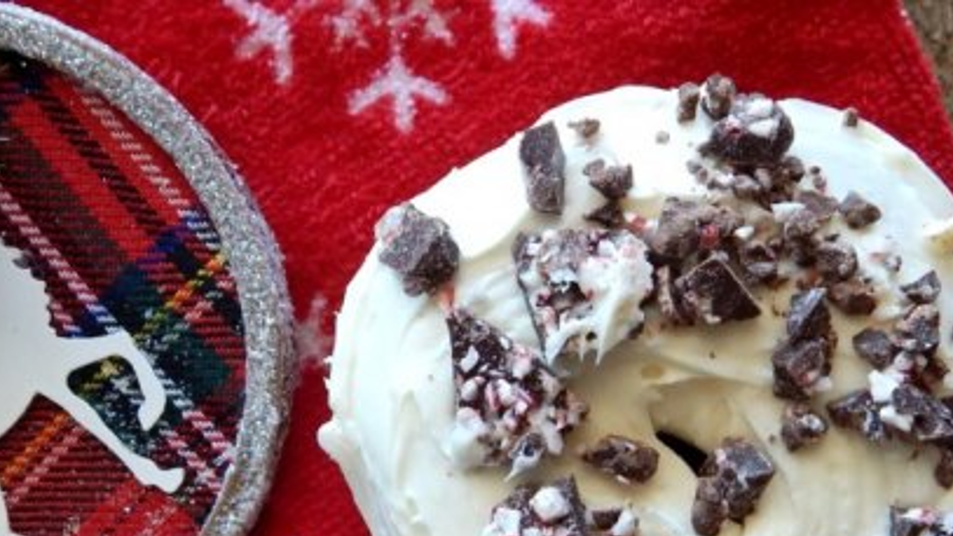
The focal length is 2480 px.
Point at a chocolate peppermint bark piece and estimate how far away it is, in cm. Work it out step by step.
Location: (504, 399)
Edges: (455, 310), (539, 462)
Size in the image = sqrt((539 - 455)**2 + (462 - 310)**2) = 174 px
Real size ~ 2.1 cm
Depth = focal length * real size / size in the image = 2480 * 2.1 / 174 = 29.9 cm
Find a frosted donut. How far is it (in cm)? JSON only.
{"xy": [684, 415], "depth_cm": 30.1}
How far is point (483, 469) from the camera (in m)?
0.30
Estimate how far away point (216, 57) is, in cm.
33.9
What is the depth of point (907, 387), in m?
0.29
